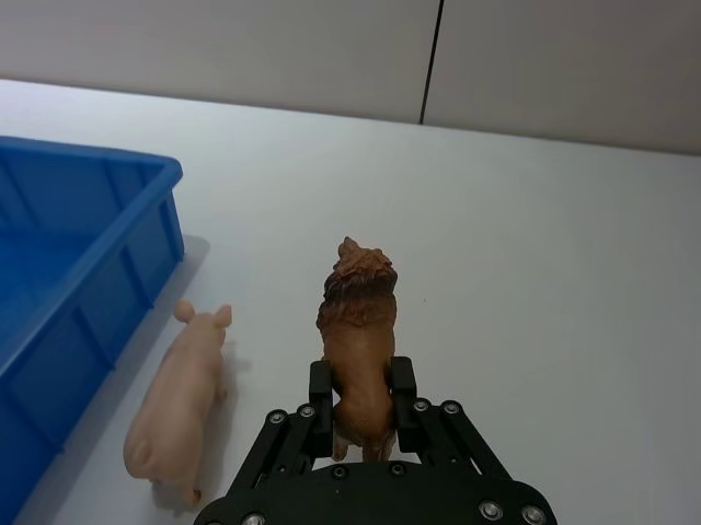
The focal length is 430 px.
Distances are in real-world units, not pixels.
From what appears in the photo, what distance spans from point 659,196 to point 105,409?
1.654 ft

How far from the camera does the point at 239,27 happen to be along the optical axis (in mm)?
478

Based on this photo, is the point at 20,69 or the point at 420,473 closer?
the point at 420,473

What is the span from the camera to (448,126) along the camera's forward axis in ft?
1.708

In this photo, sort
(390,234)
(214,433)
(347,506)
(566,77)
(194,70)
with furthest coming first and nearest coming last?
(194,70) → (566,77) → (390,234) → (214,433) → (347,506)

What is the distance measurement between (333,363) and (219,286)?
0.160 meters

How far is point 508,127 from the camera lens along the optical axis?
0.514m

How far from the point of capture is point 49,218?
316 mm

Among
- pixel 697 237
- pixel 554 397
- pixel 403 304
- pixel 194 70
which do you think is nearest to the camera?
pixel 554 397

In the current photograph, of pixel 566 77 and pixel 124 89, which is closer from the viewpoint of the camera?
pixel 566 77

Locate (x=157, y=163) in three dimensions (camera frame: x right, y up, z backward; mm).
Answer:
(-124, 64, -277)

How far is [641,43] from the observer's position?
17.05 inches

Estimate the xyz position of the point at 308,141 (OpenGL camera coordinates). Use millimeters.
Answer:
(-44, 131, -465)

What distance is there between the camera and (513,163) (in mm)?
457

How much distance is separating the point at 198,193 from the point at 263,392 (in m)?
0.215

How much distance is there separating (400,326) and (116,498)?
0.580ft

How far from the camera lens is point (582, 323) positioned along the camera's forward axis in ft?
0.963

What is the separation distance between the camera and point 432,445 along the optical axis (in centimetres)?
13.2

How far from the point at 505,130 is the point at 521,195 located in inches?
5.63

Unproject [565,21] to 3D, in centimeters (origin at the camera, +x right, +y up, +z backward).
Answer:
(21.9, 24.4, -43.1)

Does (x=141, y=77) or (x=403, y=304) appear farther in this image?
(x=141, y=77)

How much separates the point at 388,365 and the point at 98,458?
0.153 meters

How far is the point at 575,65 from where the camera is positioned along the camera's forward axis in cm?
45.7
